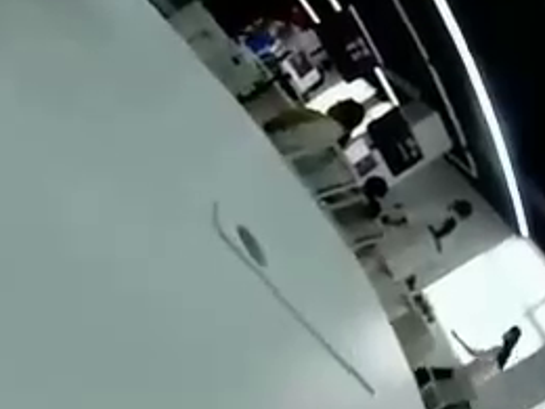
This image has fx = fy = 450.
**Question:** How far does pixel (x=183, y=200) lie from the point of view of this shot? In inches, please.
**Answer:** approximately 12.3 in

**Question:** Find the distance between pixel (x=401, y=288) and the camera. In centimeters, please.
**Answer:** approximately 431.5 cm

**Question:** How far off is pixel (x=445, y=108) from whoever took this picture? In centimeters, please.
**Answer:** approximately 611.0 cm

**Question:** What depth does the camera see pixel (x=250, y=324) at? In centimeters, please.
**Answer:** approximately 28.4 cm

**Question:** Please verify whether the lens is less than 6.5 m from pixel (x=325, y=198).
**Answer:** yes

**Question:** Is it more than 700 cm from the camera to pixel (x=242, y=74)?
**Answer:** no

